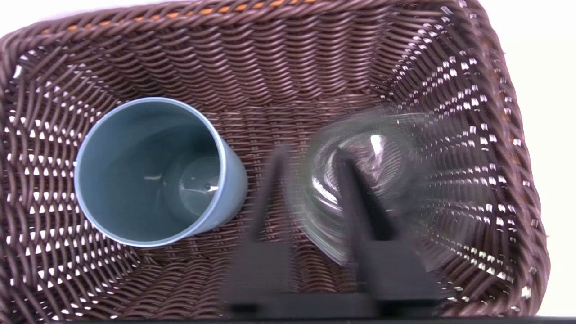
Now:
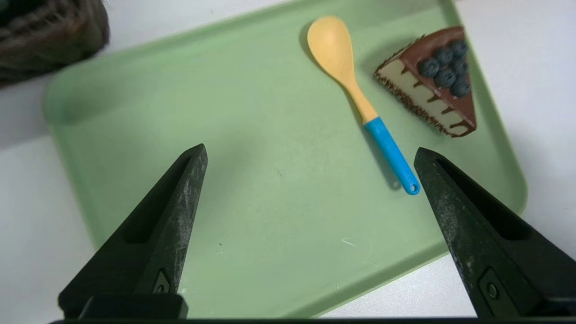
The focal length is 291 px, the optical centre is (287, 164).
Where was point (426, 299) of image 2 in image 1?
out of view
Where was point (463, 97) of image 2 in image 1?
out of view
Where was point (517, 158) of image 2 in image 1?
out of view
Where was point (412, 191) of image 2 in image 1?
out of view
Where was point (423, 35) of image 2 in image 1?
out of view
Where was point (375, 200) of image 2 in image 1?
out of view
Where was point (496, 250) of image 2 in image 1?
on the gripper
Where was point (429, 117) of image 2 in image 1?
out of view
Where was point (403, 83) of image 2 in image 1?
out of view
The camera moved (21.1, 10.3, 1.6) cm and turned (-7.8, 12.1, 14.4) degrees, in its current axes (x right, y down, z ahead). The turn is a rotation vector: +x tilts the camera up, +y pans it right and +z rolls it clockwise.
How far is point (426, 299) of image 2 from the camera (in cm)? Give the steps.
Match in image 1: out of view, so can't triangulate
Depth by eye ≈ 27.0 cm
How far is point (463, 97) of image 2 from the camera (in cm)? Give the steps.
Match in image 1: out of view, so can't triangulate
Depth by eye ≈ 24.3 cm
